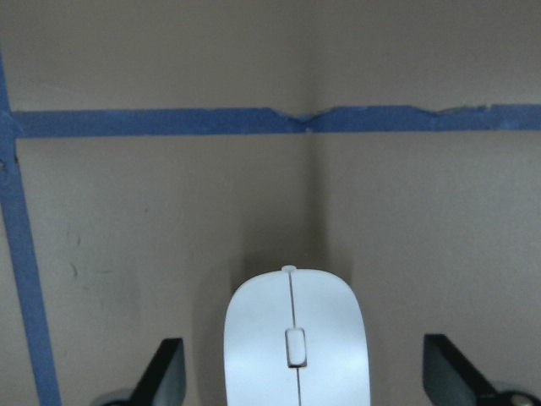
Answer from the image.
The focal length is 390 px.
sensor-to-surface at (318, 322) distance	6 in
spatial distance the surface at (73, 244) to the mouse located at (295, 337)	4 in
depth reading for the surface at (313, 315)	6 in
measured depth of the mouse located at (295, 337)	6 in
